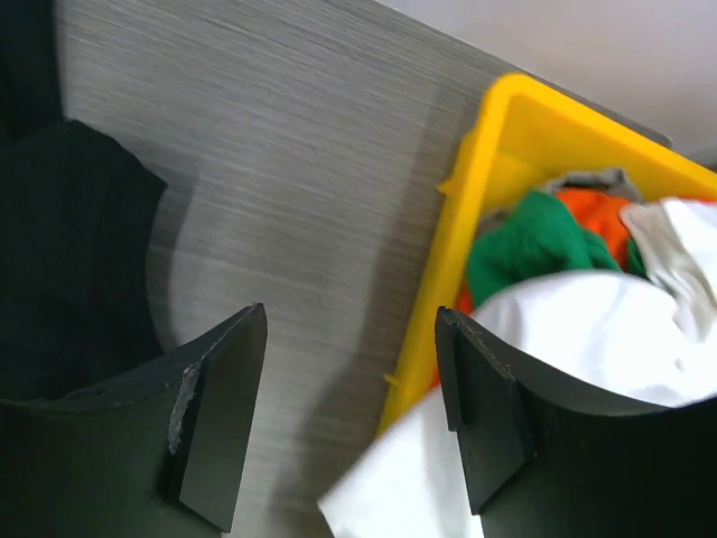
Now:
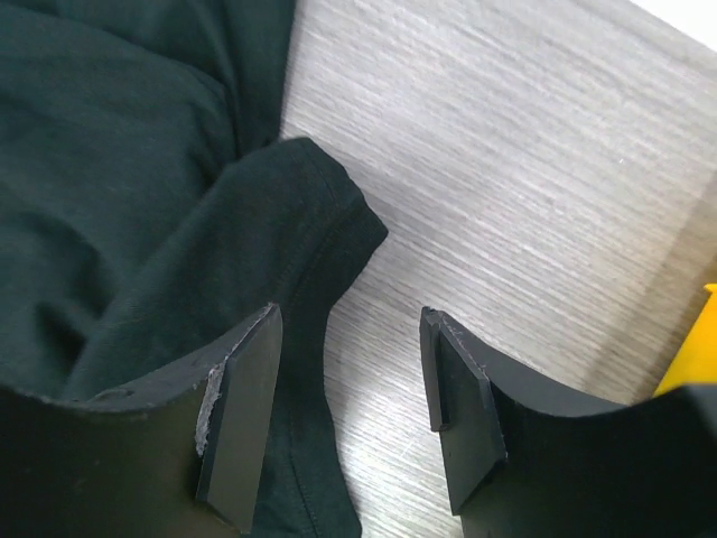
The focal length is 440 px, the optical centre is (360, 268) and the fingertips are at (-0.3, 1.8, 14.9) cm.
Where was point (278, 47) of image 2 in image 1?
[44, 52]
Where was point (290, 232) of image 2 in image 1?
[76, 199]
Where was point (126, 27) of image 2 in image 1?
out of view
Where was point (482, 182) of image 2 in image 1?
[254, 141]
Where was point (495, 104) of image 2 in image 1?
[252, 78]
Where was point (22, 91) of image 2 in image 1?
out of view
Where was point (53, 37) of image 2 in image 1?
out of view
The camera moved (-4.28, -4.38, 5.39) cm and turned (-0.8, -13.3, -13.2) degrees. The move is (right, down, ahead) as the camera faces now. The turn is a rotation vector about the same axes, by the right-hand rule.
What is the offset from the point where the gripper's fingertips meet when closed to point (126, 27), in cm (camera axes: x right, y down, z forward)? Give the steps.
In image 1: out of view, so can't triangulate
Estimated depth ~ 19.9 cm
Right of the camera ~ -10.7 cm
Down from the camera ~ -11.1 cm
From the fingertips = (right, down, depth) - fingertips = (-10.7, -11.1, 19.9) - (-0.3, 1.8, 14.9) = (-10.4, -12.9, 5.0) cm
Would the fingertips close on that exact spot? no
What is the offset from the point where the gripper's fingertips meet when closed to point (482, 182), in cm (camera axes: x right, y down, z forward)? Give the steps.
In image 1: (254, 141)
Lens distortion: small
Without the rotation = (254, 141) rotated by (0.8, 13.3, 13.2) degrees = (389, 128)
Disparity in x = 389 - 482 = -93 px
Pixels from centre = 389 - 360 = 29 px
Depth = (focal length * move right - pixels from centre * move ahead) / disparity = (440 * (-4.28) - 29 * 5.39) / (-93) = (-1883.2 - 156.31) / (-93) = -2039.51 / (-93) = 21.9 cm
Right of the camera = (x - centre x) * depth / focal length = (482 - 360) * 21.9 / 440 = 6.1 cm
Down from the camera = (y - centre y) * depth / focal length = (182 - 268) * 21.9 / 440 = -4.3 cm
From the fingertips = (right, down, depth) - fingertips = (6.1, -4.3, 21.9) - (-0.3, 1.8, 14.9) = (6.4, -6.1, 7.0) cm
Would the fingertips close on that exact spot? no
